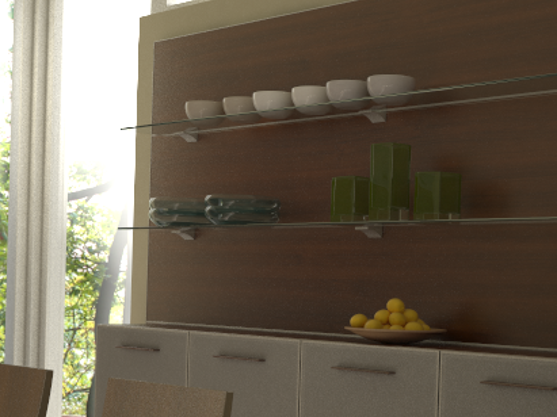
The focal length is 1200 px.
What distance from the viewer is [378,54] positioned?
4.31 m

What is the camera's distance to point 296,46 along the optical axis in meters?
4.64

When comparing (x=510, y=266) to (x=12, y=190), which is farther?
(x=12, y=190)

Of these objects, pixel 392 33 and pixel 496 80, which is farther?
pixel 392 33

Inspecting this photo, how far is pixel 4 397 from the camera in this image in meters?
2.67

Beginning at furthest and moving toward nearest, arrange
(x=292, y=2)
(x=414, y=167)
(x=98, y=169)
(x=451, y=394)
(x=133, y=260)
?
1. (x=98, y=169)
2. (x=133, y=260)
3. (x=292, y=2)
4. (x=414, y=167)
5. (x=451, y=394)

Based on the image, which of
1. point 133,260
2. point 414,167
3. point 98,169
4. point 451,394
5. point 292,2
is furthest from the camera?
point 98,169

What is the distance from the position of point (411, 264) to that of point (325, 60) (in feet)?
2.90

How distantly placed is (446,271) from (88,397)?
2.48 meters

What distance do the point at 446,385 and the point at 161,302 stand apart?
1952mm

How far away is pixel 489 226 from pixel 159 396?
1831mm

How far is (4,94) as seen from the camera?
20.3 ft

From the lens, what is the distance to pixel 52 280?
6166 mm

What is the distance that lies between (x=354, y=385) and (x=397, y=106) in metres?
0.97

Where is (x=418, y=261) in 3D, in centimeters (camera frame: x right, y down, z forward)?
(48, 18, 409)

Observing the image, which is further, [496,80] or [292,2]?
[292,2]

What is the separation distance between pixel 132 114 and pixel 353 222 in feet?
6.65

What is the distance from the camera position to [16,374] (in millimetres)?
2657

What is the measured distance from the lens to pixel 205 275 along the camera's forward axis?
4971 millimetres

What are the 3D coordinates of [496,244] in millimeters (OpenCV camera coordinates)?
(704, 115, 3842)

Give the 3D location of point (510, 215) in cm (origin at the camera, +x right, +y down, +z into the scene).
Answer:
(74, 2, 381)

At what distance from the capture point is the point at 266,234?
4.70 m

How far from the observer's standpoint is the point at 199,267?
5004mm
